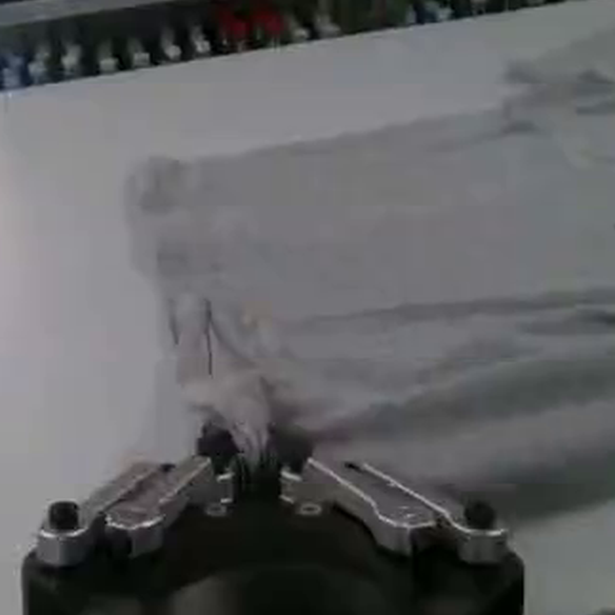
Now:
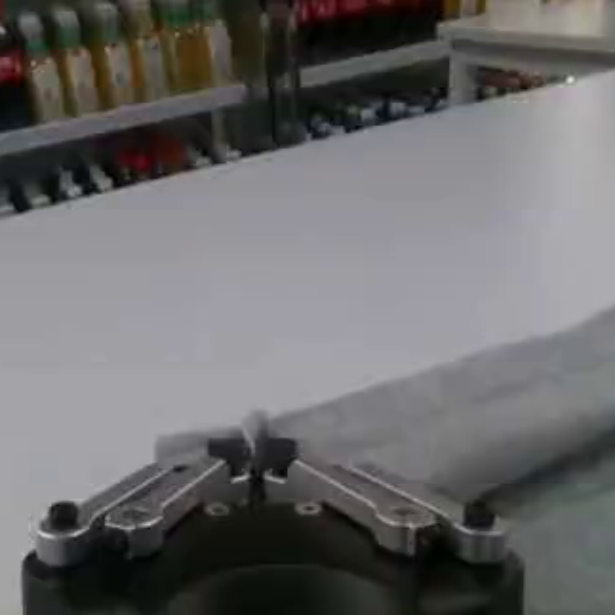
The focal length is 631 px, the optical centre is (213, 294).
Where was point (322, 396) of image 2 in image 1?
[307, 239]
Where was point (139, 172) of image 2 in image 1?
[237, 39]
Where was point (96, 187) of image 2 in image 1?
[194, 50]
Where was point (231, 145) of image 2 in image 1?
[332, 19]
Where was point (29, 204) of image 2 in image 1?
[131, 61]
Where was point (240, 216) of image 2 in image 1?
[295, 96]
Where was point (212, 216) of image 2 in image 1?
[272, 93]
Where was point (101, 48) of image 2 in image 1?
out of view
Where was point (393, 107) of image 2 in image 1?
out of view
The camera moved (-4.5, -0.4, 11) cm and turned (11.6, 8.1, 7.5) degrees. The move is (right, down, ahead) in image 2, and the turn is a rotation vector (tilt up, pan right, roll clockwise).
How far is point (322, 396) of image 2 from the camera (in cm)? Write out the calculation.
Same point in image 1: (307, 239)
Lens distortion: small
Corrected for the turn = (307, 239) rotated by (-11.6, -8.1, -7.5) degrees = (218, 361)
Parallax in x = 218 - 322 = -104 px
Pixels from centre = 218 - 213 = 5 px
Depth = (focal length · move right - pixels from centre · move ahead) / parallax = (631 · (-4.5) - 5 · 11) / (-104) = (-2839.5 - 55) / (-104) = -2894.5 / (-104) = 27.8 cm
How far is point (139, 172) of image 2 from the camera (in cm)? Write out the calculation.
Same point in image 1: (237, 39)
Lens distortion: small
Corrected for the turn = (237, 39) rotated by (-11.6, -8.1, -7.5) degrees = (125, 181)
Parallax in x = 125 - 139 = -14 px
Pixels from centre = 125 - 213 = -88 px
Depth = (focal length · move right - pixels from centre · move ahead) / parallax = (631 · (-4.5) - (-88) · 11) / (-14) = (-2839.5 - (-968)) / (-14) = -1871.5 / (-14) = 133.7 cm
